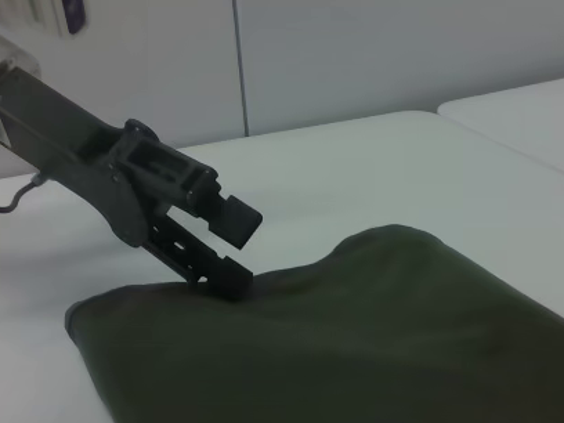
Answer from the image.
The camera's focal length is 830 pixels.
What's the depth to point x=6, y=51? 459 mm
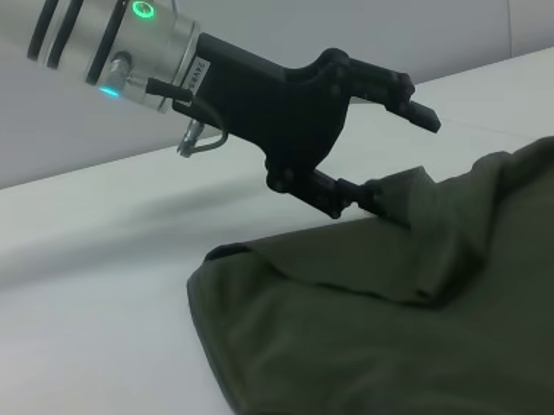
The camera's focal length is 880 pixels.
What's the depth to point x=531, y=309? 431 mm
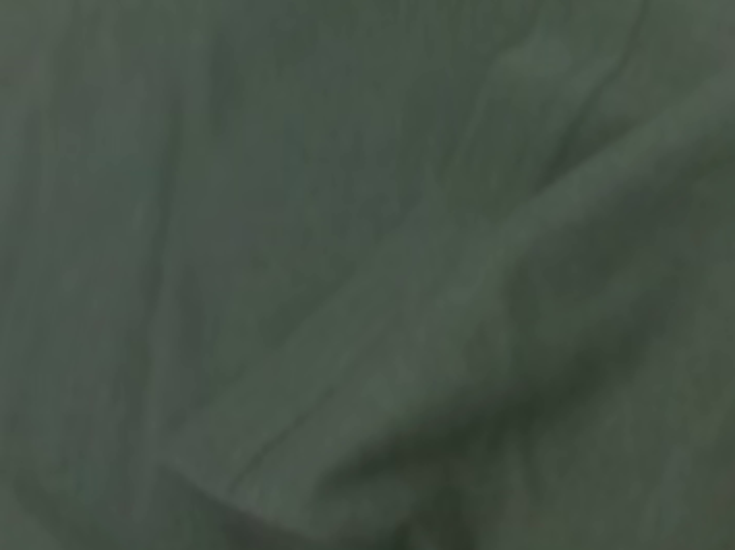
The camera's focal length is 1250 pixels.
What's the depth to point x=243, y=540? 246 mm
